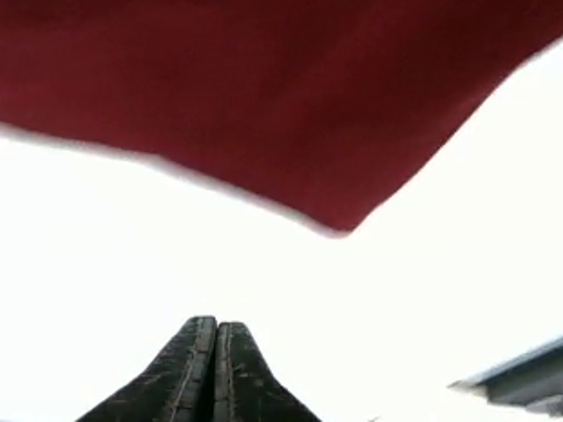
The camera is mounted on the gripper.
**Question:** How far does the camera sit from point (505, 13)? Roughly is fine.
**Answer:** The camera is 0.14 m from point (505, 13).

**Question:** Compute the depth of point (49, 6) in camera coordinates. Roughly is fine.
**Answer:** It's 0.13 m away.

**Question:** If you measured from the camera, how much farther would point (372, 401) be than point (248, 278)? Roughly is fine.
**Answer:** Around 0.13 m deeper.

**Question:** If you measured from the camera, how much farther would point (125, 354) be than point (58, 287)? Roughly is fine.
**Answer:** 0.06 m, approximately.

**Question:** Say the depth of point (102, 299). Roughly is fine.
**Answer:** That's 0.24 m.

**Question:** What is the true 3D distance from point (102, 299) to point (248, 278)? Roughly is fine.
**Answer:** Best guess: 0.05 m.

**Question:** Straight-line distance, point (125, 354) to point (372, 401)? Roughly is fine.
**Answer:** 0.14 m

